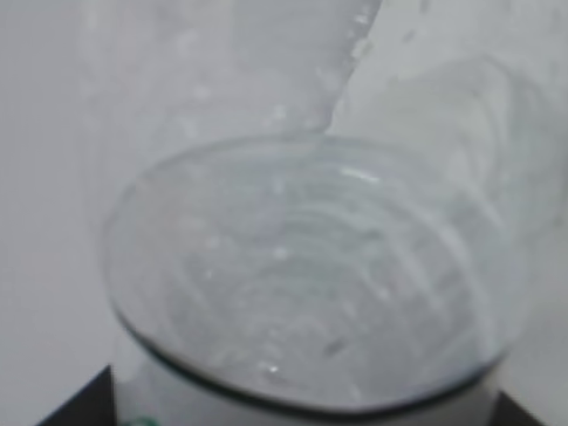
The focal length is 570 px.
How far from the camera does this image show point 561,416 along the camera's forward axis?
202mm

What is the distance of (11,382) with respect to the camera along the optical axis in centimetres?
32.9

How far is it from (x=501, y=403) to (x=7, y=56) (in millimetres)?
312

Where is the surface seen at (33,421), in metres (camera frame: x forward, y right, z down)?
(0.335, -0.144, 0.120)

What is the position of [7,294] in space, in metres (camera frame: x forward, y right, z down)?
(0.327, -0.155, 0.046)

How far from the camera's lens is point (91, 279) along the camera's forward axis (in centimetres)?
34.9

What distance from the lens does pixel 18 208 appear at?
32.9 cm

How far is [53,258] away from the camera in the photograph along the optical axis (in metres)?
0.340

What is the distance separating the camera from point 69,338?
1.130ft

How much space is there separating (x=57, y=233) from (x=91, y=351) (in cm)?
7.5

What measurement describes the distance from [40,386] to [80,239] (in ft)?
0.288

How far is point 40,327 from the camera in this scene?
0.336 meters

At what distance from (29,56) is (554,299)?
0.287 meters

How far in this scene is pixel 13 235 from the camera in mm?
328

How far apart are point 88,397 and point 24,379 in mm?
274

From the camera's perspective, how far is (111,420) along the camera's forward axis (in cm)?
8.9

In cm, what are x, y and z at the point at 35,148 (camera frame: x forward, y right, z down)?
(33.0, -14.1, -3.7)
